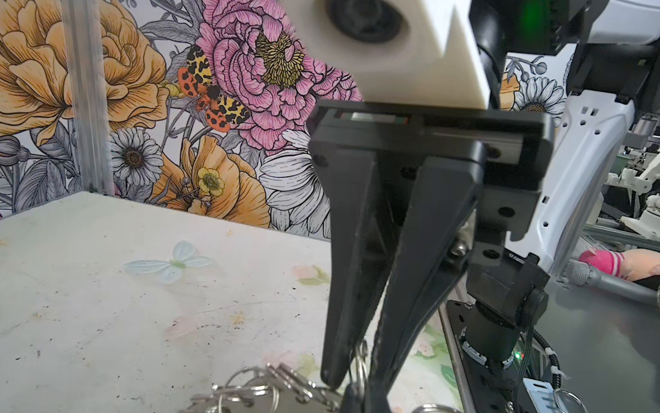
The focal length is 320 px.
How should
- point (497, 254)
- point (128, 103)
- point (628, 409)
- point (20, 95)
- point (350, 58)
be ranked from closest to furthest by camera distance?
point (350, 58), point (497, 254), point (628, 409), point (20, 95), point (128, 103)

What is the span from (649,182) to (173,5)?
53.90 inches

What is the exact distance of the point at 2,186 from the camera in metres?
0.60

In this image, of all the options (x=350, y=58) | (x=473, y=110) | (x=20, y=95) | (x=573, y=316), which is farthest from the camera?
(x=20, y=95)

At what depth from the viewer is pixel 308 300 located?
48.7 centimetres

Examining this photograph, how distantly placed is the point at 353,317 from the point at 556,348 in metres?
0.50

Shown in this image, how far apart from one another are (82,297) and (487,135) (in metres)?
0.50

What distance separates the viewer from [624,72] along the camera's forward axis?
1.027 ft

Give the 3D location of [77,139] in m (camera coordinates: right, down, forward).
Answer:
(-0.507, -0.125, 0.724)

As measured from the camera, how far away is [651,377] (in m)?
0.42

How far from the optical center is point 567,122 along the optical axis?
361 mm

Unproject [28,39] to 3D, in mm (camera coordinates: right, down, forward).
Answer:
(-494, -257, 602)

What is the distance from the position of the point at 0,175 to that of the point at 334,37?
750mm

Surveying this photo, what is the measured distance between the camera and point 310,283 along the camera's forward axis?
525 mm

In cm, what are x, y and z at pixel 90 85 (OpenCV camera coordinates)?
(-46.6, -22.0, 70.2)

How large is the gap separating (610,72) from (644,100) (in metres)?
0.05

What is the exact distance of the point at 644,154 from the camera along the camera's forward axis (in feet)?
3.10

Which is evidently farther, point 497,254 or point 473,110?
point 497,254

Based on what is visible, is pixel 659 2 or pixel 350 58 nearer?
pixel 350 58

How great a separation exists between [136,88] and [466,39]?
771mm

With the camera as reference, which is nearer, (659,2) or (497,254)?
(497,254)

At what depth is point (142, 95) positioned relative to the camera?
711 millimetres

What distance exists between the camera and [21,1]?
0.58m
